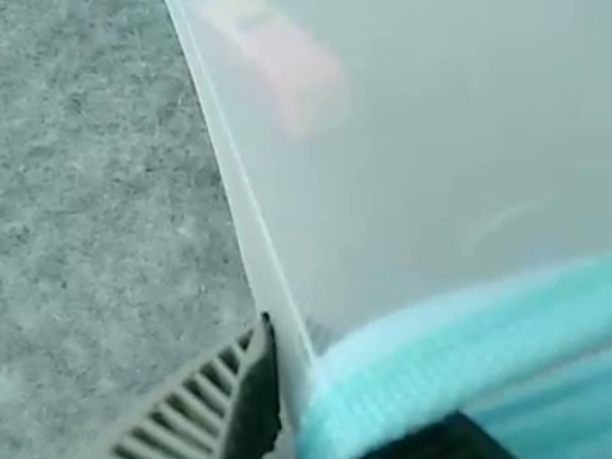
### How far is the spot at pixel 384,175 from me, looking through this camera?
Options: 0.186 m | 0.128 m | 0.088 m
0.186 m

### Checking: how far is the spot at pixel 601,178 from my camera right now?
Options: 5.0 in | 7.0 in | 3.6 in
7.0 in

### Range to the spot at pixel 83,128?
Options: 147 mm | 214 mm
214 mm

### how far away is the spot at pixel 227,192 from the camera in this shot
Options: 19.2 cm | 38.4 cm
19.2 cm

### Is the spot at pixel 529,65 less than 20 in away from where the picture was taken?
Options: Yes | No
Yes

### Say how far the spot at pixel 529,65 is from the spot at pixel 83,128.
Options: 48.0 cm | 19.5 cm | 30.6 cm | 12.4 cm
12.4 cm

